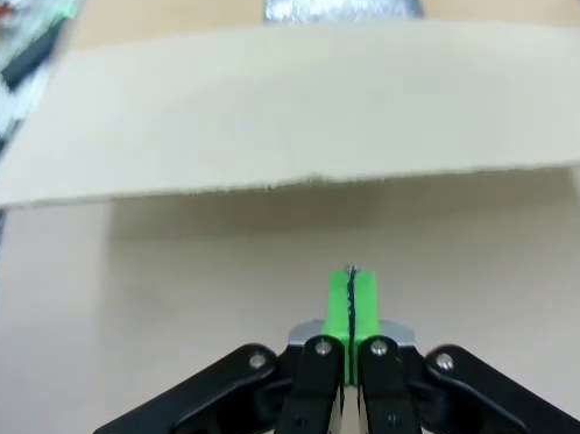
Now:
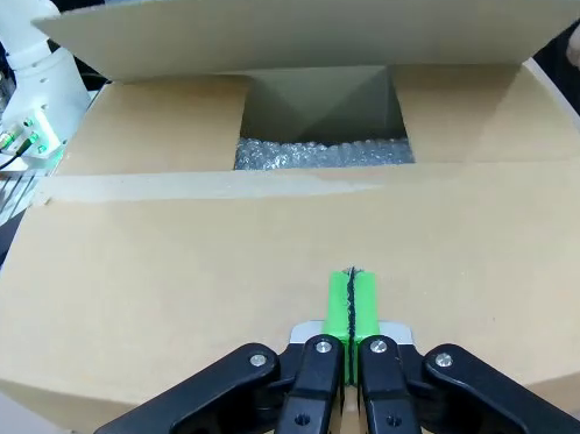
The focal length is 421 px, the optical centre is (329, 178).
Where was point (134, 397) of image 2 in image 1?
[218, 29]
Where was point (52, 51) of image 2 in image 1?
out of view
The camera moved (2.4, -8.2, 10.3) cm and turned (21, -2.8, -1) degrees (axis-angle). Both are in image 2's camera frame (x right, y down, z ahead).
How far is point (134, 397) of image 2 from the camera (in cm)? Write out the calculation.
Same point in image 1: (218, 29)
Lens distortion: too large to triangulate
Depth ≈ 13.1 cm
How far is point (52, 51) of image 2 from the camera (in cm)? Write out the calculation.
Same point in image 1: out of view, so can't triangulate
Depth ≈ 54.0 cm
